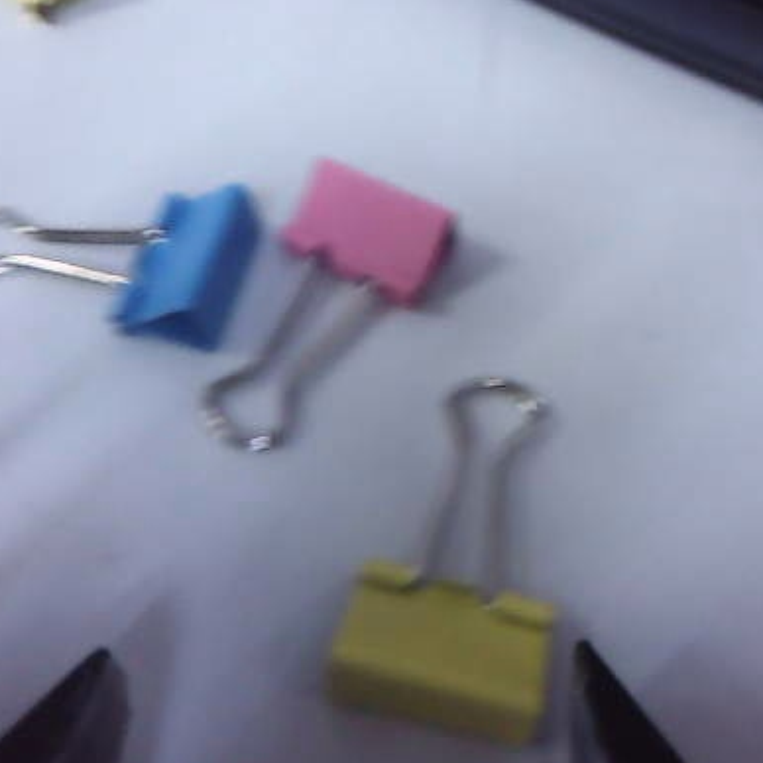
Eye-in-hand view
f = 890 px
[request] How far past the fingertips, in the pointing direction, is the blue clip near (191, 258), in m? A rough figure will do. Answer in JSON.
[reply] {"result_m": 0.06}
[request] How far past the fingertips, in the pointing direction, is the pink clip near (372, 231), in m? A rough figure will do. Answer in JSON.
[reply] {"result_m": 0.07}
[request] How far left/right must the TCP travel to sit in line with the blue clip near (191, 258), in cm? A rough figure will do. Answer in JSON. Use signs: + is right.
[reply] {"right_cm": -3}
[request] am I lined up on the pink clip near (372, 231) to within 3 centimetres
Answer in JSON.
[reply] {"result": true}
